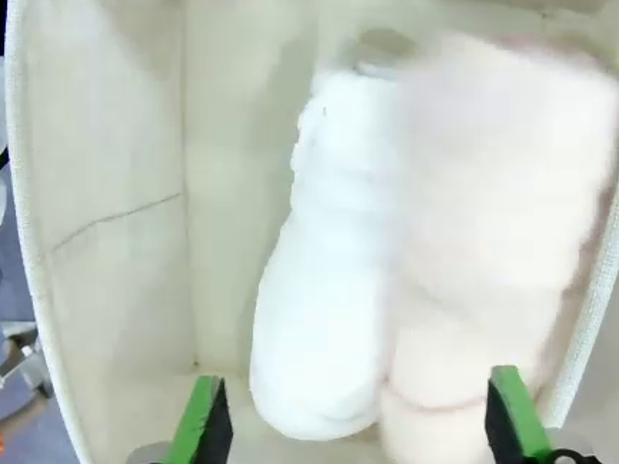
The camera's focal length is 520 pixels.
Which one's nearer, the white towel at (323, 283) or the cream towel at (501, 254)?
The cream towel, by the look of it.
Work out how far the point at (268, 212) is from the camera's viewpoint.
Depth: 31 cm.
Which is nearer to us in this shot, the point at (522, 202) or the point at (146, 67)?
The closer one is the point at (522, 202).
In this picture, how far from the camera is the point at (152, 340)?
Its depth is about 30 cm.
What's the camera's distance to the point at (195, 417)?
Maybe 12 cm.
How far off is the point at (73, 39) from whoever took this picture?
The camera is 19 cm from the point at (73, 39).
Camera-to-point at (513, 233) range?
The depth is 16 cm.
